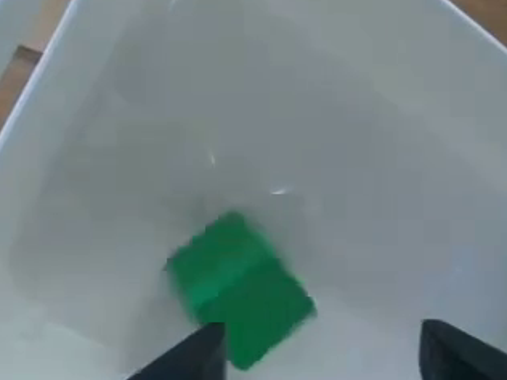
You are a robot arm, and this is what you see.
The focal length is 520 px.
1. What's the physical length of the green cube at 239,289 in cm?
close to 4.5 centimeters
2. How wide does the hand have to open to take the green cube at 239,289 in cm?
3.1 centimeters, roughly.
